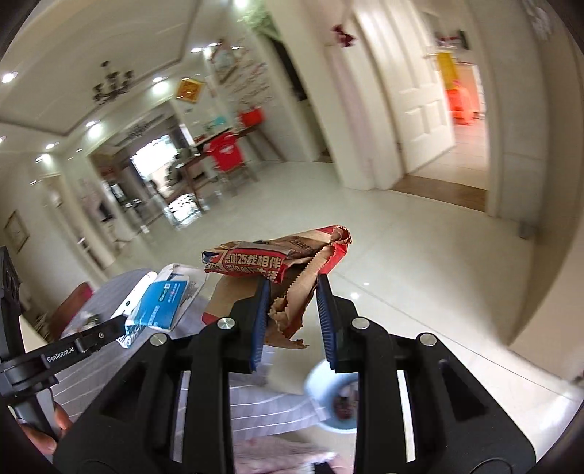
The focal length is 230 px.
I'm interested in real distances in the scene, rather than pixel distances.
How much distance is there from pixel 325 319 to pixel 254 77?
3.125 metres

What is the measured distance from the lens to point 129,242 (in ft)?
11.648

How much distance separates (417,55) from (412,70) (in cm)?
18.4

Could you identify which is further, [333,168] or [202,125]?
[202,125]

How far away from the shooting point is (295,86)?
2363mm

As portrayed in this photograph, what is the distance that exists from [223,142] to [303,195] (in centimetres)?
132.7

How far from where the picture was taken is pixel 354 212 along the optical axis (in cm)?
153.4

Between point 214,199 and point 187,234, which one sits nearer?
point 187,234

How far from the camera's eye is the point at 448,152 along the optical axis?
5.514ft

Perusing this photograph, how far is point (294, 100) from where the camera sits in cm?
240.3

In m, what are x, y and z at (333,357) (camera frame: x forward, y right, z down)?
(0.067, 0.013, 0.046)

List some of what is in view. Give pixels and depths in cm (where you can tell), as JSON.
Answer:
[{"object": "crumpled red-and-brown paper bag", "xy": [292, 262]}, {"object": "pale blue bin", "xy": [330, 397], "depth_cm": 55.0}]

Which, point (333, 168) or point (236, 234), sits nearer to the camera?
point (236, 234)

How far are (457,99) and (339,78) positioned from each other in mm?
2007

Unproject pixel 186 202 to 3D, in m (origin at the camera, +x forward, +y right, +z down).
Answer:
(3.312, -1.732, -0.345)

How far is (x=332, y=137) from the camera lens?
5.325 ft

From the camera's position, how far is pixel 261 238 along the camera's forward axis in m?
1.742

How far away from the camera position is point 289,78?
2.277 metres
